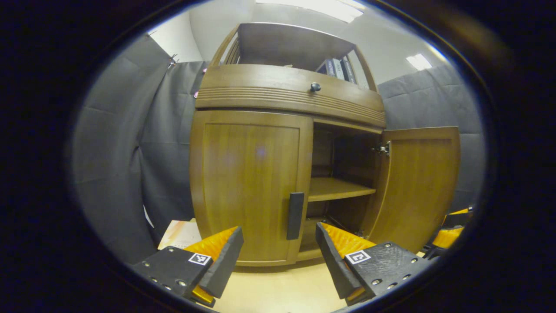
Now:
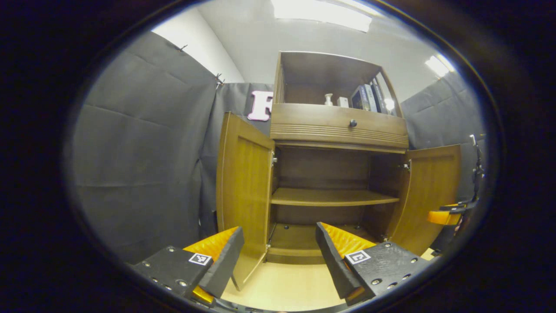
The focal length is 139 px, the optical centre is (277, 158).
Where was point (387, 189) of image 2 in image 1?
[357, 178]
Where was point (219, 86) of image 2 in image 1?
[170, 66]
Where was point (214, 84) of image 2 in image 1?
[167, 64]
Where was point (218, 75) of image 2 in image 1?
[173, 56]
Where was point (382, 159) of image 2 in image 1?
[350, 141]
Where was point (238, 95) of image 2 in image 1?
[188, 74]
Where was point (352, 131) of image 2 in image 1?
[314, 97]
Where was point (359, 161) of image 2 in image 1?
[320, 143]
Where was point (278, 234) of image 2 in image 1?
hidden
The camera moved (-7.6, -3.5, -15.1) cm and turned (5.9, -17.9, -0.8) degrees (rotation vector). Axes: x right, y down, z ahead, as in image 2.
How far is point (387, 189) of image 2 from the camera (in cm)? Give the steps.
Same point in image 1: (357, 178)
Lens distortion: too large to triangulate
Estimated depth ≈ 53.0 cm
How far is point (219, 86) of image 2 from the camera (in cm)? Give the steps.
Same point in image 1: (170, 66)
Lens distortion: too large to triangulate
Estimated depth ≈ 124.7 cm
